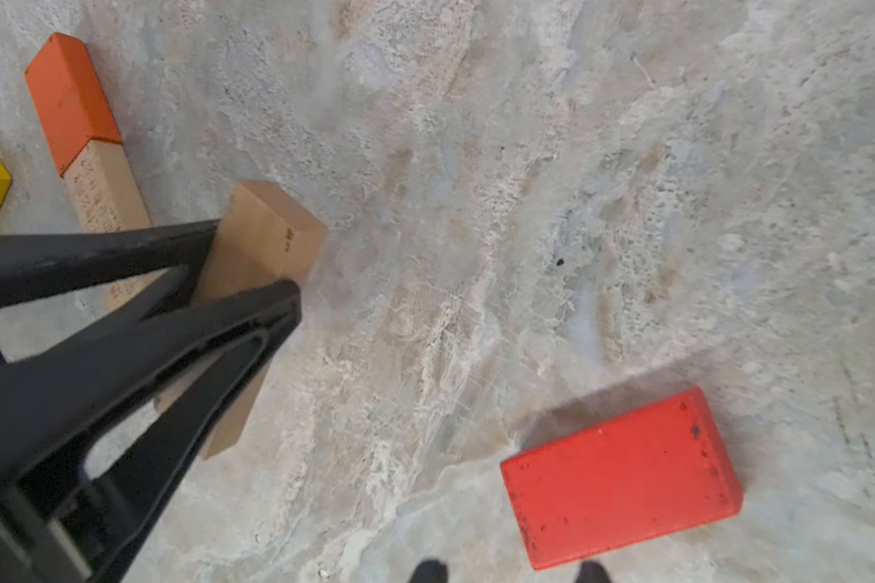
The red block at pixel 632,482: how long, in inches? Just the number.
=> 2.5
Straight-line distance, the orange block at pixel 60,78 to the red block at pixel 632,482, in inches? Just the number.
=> 11.9
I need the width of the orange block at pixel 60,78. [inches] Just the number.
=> 1.3
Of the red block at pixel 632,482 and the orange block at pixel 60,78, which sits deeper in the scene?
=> orange block
